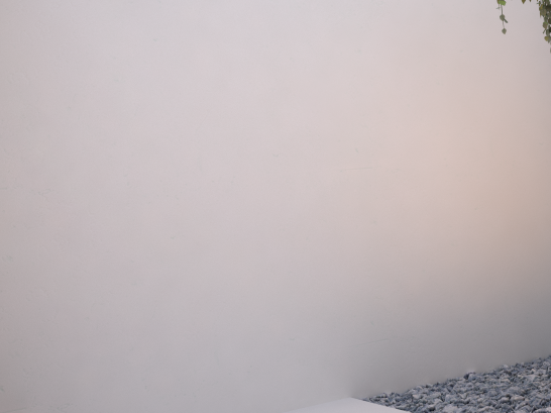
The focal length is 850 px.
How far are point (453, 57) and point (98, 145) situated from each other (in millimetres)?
1805

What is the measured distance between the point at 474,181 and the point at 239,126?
128cm

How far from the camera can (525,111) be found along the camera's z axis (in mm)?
4753

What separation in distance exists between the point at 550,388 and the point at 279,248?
4.78ft

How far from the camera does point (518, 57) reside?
476 cm

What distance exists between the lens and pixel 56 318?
3.96 meters

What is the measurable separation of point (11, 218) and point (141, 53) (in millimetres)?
858

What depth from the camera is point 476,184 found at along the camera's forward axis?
182 inches

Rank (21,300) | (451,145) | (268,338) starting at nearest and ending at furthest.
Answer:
1. (21,300)
2. (268,338)
3. (451,145)

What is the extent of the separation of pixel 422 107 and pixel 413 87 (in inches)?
4.6

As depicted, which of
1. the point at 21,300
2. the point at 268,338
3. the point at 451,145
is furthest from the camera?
the point at 451,145

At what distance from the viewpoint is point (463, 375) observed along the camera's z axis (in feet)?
14.8

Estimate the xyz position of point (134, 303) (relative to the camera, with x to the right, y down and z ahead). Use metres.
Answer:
(-0.55, 0.41, 4.05)

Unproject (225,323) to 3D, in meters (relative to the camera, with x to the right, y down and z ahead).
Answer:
(-0.19, 0.53, 4.16)

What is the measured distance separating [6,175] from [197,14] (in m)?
1.03

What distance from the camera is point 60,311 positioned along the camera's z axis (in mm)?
3970

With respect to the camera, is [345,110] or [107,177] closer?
[107,177]

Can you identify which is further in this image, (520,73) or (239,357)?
(520,73)

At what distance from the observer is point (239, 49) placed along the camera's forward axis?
14.0ft

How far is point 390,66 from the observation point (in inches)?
177

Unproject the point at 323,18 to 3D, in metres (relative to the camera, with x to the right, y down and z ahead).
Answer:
(0.22, -0.93, 4.41)

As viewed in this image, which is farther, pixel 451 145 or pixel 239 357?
pixel 451 145

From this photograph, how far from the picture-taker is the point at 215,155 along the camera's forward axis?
13.8ft
